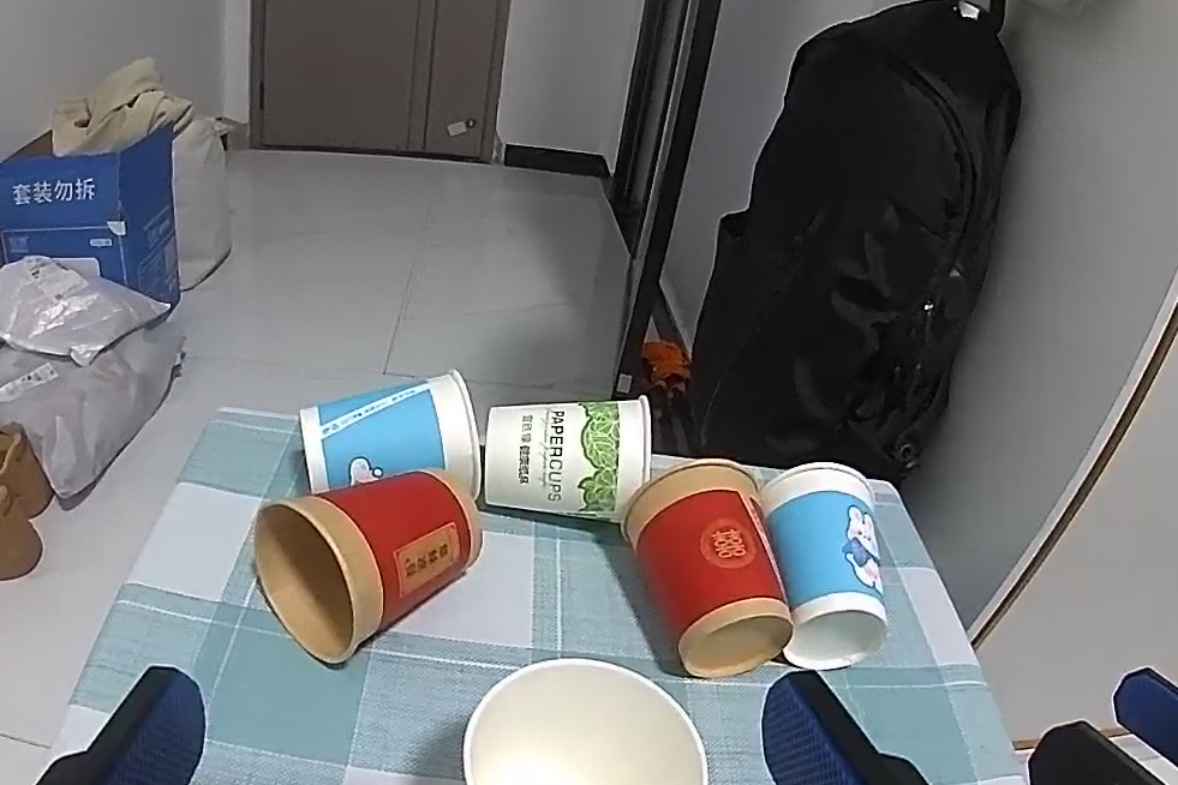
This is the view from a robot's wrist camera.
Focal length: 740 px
If a tool must reach the blue rabbit cup at pixel (x=825, y=567) from the side not facing the red cup at pixel (x=369, y=561), is that left or right, from the camera's view?
Right
Looking at this photo, which side of the red cup at pixel (x=369, y=561) holds the blue rabbit cup at pixel (x=825, y=567), right or left?
Right
